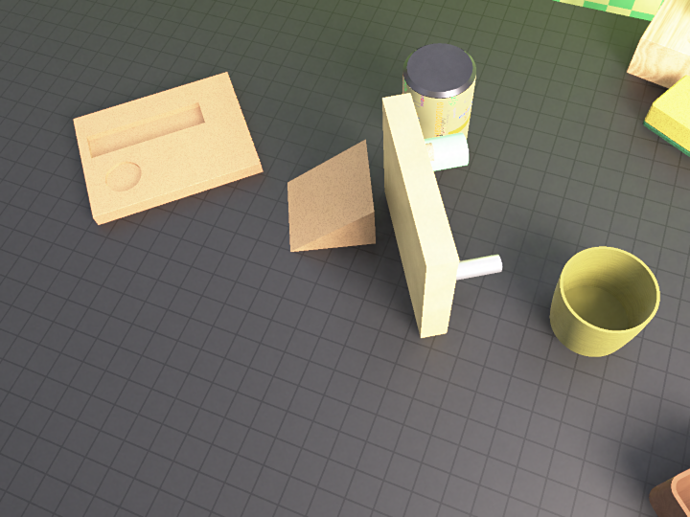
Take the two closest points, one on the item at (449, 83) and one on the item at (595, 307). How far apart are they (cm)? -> ~19.1 centimetres.
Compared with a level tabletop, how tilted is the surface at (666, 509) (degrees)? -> ~90 degrees.
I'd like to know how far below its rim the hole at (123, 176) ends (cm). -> ~0.4 centimetres.
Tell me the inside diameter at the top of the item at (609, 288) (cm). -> ~8.0 centimetres.
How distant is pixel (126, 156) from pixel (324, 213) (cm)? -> ~24.8 centimetres.
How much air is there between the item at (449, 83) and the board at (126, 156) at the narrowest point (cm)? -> ~16.4 centimetres.
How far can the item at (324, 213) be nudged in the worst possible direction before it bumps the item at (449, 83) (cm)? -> ~5.5 centimetres.
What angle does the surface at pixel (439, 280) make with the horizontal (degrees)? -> ~90 degrees.
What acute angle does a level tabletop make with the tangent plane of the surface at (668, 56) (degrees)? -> ~90 degrees.
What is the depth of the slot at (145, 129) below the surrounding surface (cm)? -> ~0.8 centimetres.
